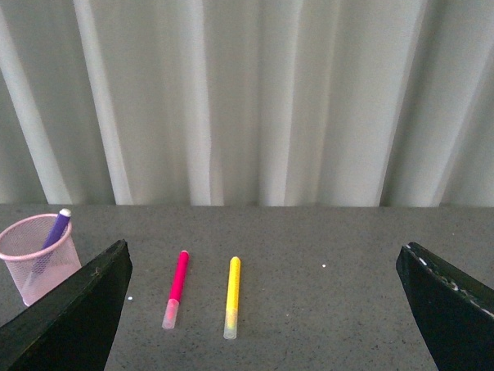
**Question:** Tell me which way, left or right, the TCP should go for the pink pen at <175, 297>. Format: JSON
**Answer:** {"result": "left"}

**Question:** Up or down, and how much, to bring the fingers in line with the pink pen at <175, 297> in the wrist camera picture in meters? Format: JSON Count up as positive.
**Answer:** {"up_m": -0.29}

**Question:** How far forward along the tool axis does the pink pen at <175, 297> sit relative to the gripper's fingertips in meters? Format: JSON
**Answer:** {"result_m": 0.23}

